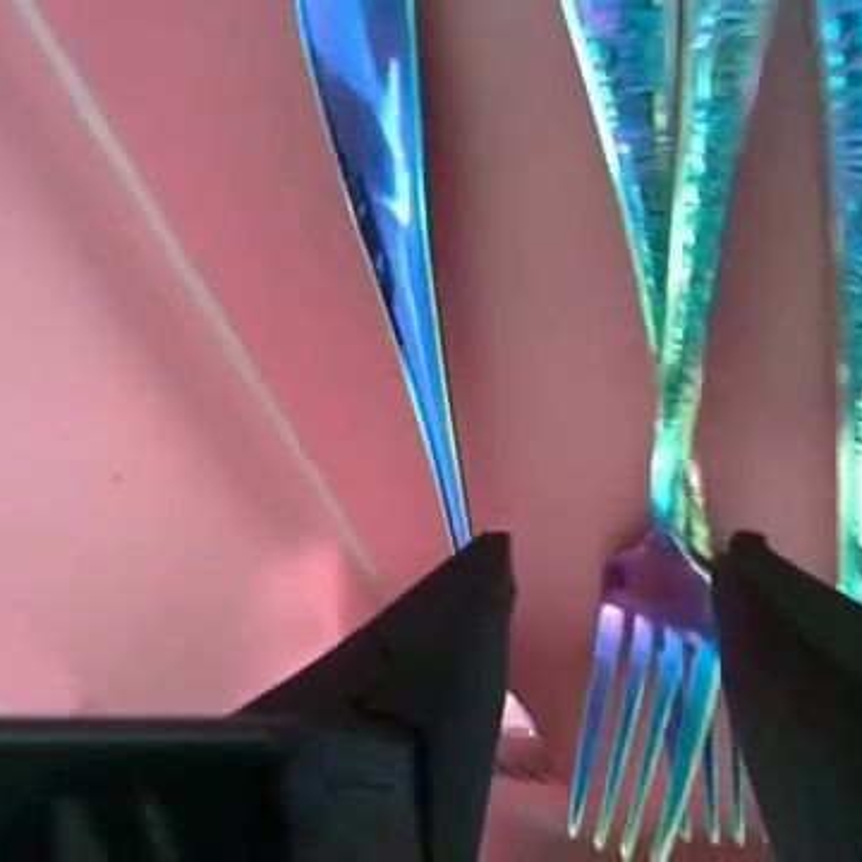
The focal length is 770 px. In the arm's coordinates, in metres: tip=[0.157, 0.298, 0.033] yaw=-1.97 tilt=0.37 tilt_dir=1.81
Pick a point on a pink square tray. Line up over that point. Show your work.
Pink square tray: pixel (123, 360)
Spot straight below the gripper: (644, 461)
Offset right in the image ≈ -0.097 m
Offset up in the image ≈ 0.008 m
Image right, in the arm's axes = (cos(yaw), sin(yaw)) = (cos(-1.97), sin(-1.97)) = (-0.389, -0.921)
Image up, in the arm's axes = (-sin(yaw), cos(yaw)) = (0.921, -0.389)
Move = offset right * image right + offset up * image up = -0.097 * (-0.389, -0.921) + 0.008 * (0.921, -0.389) = (0.045, 0.086) m
New position = tip + move = (0.157, 0.298) + (0.045, 0.086) = (0.202, 0.384) m
Distance to move = sqrt(0.045^2 + 0.086^2) = 0.097 m
Already lined up (within 0.02 m)? 0.097 >= 0.02, so no
